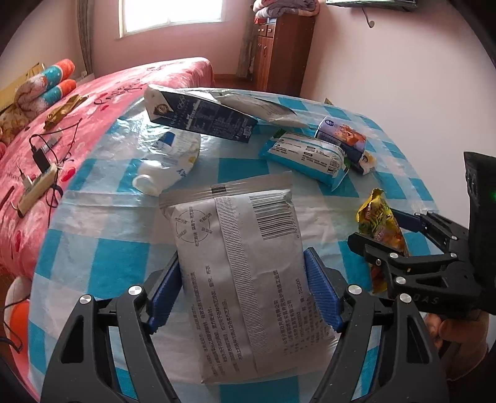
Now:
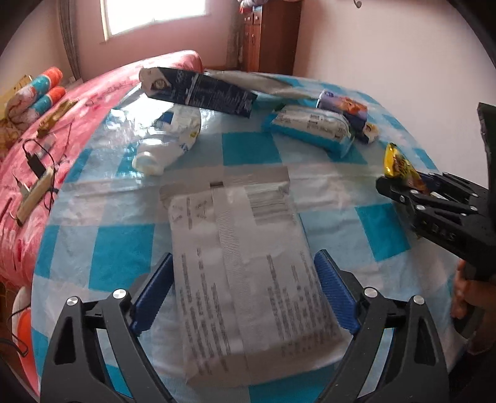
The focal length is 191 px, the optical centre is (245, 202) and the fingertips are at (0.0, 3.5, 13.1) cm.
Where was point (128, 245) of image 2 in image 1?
[124, 260]
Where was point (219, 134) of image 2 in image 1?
[216, 158]
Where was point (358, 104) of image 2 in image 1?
[357, 134]
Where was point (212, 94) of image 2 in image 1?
[212, 121]
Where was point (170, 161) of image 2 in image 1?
[168, 185]
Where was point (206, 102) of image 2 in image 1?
[207, 128]
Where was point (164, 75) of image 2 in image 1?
[166, 100]
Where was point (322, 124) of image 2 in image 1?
[317, 156]
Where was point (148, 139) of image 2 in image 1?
[149, 160]
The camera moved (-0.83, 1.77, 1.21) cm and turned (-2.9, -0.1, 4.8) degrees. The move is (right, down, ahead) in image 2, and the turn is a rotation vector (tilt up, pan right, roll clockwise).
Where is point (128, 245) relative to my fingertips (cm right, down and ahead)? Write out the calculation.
Match in image 1: (124, 260)
Lens distortion: too large to triangulate
Depth ≈ 12.1 cm
Right of the camera ≈ -8.8 cm
Down from the camera ≈ 3.2 cm
From the fingertips = (right, down, depth) - fingertips = (-8.8, 3.2, 12.1) - (0.0, 3.5, 13.1) = (-8.8, -0.3, -1.0) cm
Between the fingers? no
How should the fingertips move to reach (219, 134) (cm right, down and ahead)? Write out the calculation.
Match in image 1: (216, 158)
Lens distortion: too large to triangulate
Depth ≈ 20.1 cm
Right of the camera ≈ -2.9 cm
Down from the camera ≈ -7.6 cm
From the fingertips = (right, down, depth) - fingertips = (-2.9, -7.6, 20.1) - (0.0, 3.5, 13.1) = (-2.9, -11.1, 7.0) cm
Between the fingers? no
